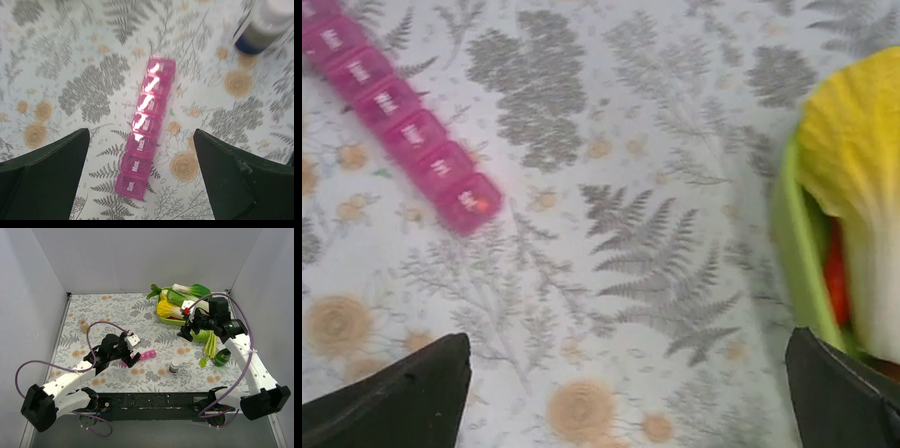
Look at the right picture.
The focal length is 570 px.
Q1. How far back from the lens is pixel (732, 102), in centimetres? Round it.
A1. 47 cm

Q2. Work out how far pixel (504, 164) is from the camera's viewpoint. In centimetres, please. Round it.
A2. 42 cm

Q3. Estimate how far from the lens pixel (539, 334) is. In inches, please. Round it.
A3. 16 in

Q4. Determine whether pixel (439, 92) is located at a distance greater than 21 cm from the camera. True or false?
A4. True

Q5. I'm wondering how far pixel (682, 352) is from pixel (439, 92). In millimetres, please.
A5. 259 mm

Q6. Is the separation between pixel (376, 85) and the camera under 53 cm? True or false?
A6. True

